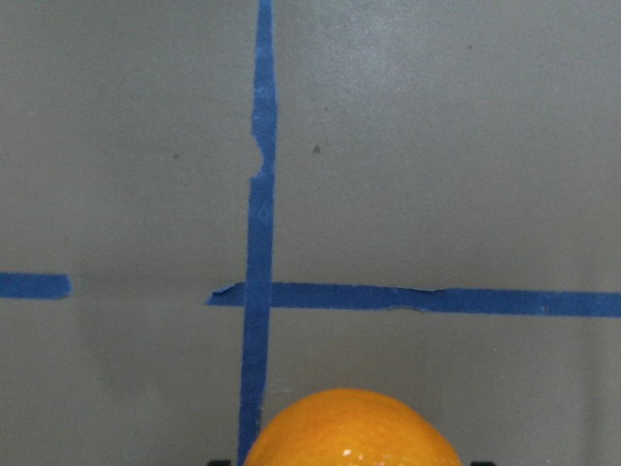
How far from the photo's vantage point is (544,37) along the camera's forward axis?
18.0cm

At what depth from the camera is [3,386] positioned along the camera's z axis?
0.557 feet

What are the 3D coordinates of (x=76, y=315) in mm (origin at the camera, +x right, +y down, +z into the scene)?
(-90, 32, 171)

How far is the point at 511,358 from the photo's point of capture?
17.5 cm

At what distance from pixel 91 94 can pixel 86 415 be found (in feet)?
0.404

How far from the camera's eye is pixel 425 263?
175 millimetres

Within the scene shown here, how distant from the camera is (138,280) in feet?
0.565

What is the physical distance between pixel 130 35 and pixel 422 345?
0.166 metres

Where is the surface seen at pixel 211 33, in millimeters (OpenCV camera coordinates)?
(-40, -78, 176)

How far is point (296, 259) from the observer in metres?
0.174

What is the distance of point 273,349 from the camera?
173 mm

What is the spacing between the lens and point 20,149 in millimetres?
173

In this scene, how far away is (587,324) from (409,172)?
92mm

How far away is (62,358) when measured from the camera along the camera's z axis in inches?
6.72

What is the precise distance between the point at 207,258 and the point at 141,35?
0.091m

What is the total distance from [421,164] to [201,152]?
0.086m

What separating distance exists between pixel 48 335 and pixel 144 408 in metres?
0.046

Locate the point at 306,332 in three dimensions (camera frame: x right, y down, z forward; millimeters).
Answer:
(-2, 39, 173)
